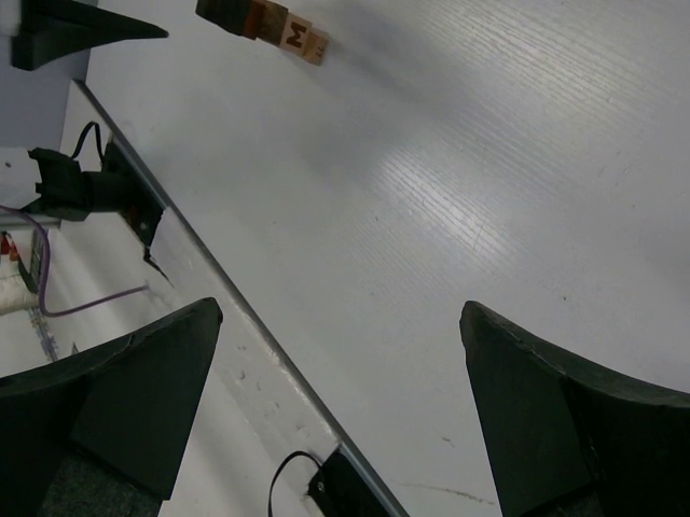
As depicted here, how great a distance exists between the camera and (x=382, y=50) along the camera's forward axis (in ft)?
1.159

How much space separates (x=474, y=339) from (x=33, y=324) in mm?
1400

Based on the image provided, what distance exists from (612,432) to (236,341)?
0.503 meters

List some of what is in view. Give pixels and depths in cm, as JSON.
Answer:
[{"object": "tower", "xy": [264, 22], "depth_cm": 35.5}]

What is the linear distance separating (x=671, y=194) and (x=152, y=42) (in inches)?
25.32

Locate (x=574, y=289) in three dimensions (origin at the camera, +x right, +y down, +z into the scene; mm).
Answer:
(145, 22, 278)

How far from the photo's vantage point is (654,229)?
24.7 centimetres

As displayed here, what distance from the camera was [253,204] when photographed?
0.483 meters

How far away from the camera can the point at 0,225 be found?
807mm

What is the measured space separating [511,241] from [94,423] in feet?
0.910

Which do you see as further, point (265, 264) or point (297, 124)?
point (265, 264)

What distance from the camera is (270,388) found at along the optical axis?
49.0cm

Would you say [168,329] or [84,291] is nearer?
[168,329]

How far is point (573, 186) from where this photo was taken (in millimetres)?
272

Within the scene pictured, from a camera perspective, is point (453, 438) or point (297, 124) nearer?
point (453, 438)

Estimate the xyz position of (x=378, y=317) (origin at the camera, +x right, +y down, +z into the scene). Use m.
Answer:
(0.023, 0.055, 0.384)

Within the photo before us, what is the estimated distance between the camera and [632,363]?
0.260 meters

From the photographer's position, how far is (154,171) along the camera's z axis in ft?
2.051
